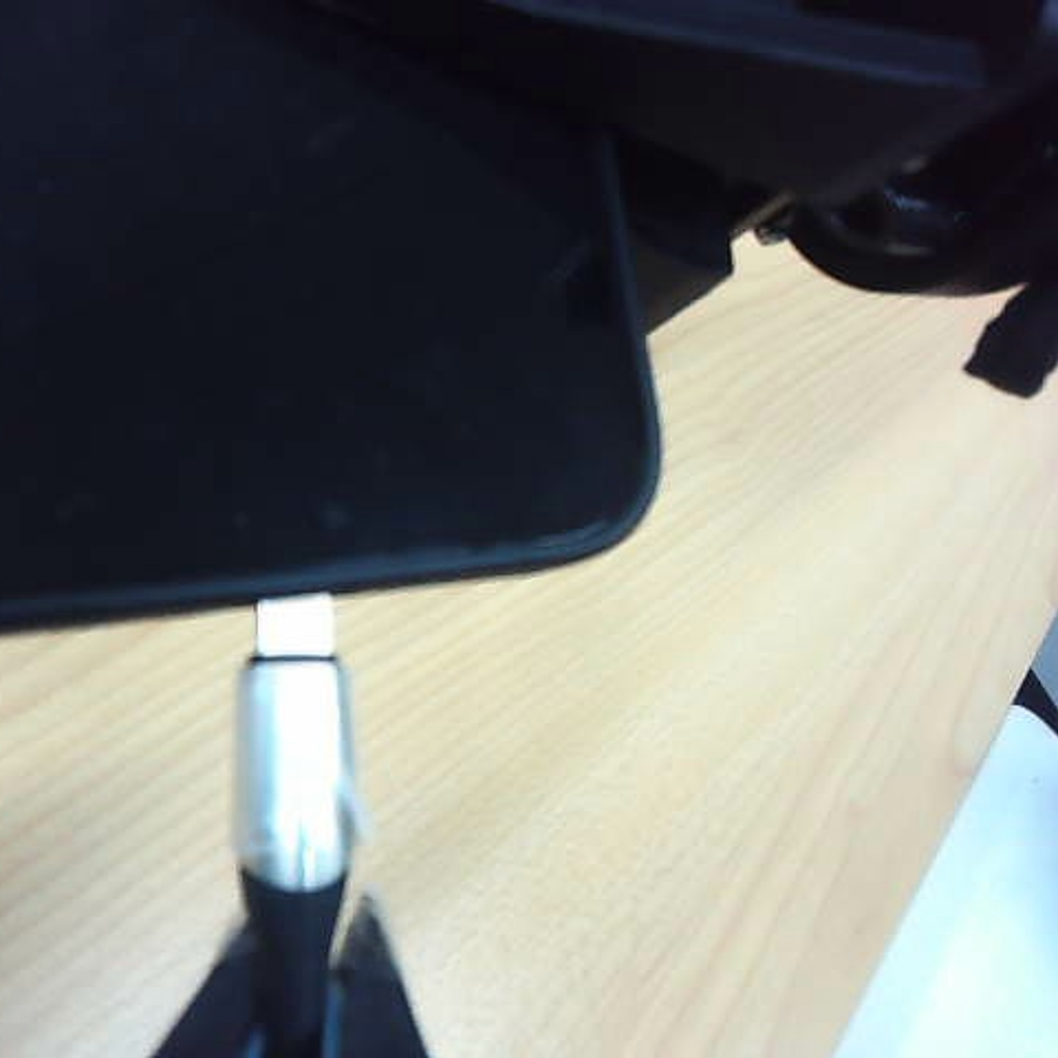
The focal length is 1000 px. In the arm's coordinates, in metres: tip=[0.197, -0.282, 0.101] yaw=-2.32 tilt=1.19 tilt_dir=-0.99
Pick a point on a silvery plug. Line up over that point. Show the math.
Silvery plug: pixel (298, 761)
Spot straight below the gripper: (71, 1035)
Gap right in the image: about -0.010 m, after correcting for the viewing angle (in raw pixels, the point is right of the landing spot)
Gap up in the image: about 0.010 m
Image right, in the arm's axes = (cos(yaw), sin(yaw)) = (cos(-2.32), sin(-2.32)) = (-0.681, -0.732)
Image up, in the arm's axes = (-sin(yaw), cos(yaw)) = (0.732, -0.681)
Move = gap right * image right + gap up * image up = -0.010 * (-0.681, -0.732) + 0.010 * (0.732, -0.681) = (0.014, 0.001) m
Target = tip + move = (0.197, -0.282) + (0.014, 0.001) = (0.211, -0.281) m
Length of the move = sqrt(0.014^2 + 0.001^2) = 0.014 m
Lined up to begin with (within 0.02 m)? 0.014 < 0.02, so yes
